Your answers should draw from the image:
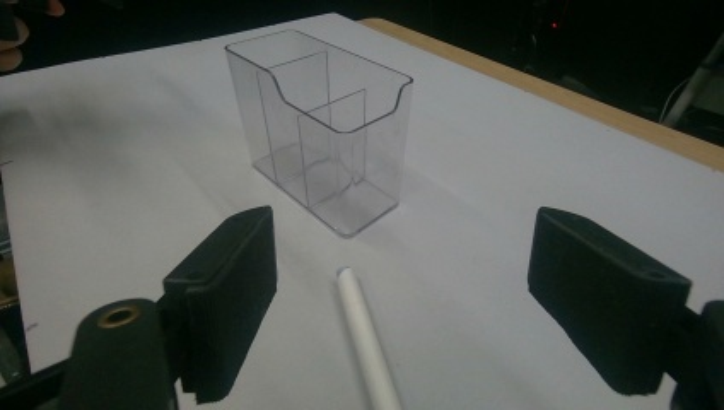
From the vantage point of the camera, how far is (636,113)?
1.608m

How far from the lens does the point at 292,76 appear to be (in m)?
0.264

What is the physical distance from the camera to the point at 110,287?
0.228 meters

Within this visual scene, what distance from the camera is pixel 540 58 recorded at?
1942 mm

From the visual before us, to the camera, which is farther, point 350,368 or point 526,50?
point 526,50

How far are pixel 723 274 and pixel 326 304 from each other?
270mm

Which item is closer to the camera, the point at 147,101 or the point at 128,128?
the point at 128,128

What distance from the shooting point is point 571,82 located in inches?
75.14

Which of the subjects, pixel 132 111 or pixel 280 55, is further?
pixel 132 111

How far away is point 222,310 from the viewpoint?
2.60 inches

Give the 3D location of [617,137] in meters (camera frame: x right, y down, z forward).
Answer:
(0.263, -0.069, 0.379)

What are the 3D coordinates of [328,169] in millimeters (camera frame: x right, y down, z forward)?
(-20, -21, 231)

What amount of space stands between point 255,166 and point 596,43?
77.45 inches

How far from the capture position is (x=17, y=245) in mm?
251

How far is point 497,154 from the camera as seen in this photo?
352 millimetres

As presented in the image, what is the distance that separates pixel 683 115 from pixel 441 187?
1.641 metres

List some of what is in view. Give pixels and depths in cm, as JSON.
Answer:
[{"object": "pen", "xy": [367, 340], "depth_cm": 20.0}]

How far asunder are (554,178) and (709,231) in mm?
115
